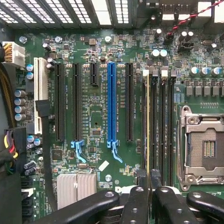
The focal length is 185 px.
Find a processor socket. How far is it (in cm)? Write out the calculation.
Location: (210, 147)
Edge pixels: (208, 114), (209, 184)
Apparent size = √((209 - 208)² + (184 - 114)²) = 70 px
Real size ≈ 8.3 cm
Depth = focal length × real size / apparent size = 185 × 8.3 / 70 = 21.9 cm
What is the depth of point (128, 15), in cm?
18.7
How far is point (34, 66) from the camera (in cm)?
20.1
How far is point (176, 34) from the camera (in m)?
0.216
